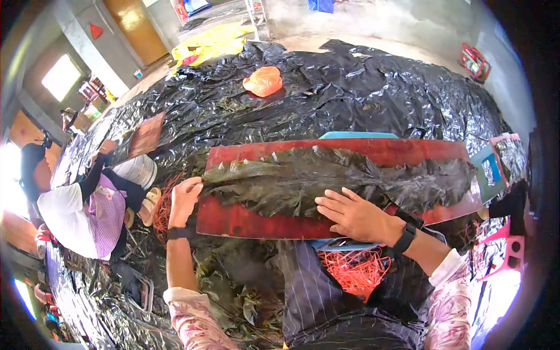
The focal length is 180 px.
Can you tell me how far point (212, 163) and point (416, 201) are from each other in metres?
0.555

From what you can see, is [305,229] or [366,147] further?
[366,147]

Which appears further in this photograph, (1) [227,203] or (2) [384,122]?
(2) [384,122]

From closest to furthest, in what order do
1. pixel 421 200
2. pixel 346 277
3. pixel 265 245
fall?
pixel 421 200 < pixel 346 277 < pixel 265 245

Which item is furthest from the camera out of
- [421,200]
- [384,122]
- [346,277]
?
[384,122]

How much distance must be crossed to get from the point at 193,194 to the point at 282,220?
232 millimetres

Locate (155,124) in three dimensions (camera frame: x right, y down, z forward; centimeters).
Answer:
(-59.5, -25.5, 78.5)

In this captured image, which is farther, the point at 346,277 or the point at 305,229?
the point at 346,277

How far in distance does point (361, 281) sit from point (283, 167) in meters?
0.652

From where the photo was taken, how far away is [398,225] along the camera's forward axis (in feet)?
0.809

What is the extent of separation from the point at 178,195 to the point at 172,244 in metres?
0.121

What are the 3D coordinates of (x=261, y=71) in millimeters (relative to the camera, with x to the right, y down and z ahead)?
(-45, -718, 1124)

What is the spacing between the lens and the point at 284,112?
110.1 cm

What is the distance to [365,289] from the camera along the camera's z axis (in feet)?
1.950

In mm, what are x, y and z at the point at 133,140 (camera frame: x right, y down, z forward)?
(-741, -181, 775)

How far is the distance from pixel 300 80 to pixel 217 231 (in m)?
1.182

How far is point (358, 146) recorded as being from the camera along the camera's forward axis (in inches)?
16.77

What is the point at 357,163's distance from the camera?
0.403 meters

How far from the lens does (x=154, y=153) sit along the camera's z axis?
3.860ft

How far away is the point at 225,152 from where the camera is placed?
1.625 feet

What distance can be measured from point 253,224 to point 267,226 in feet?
0.101

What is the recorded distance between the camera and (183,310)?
0.233 meters

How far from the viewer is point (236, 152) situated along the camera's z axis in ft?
1.597
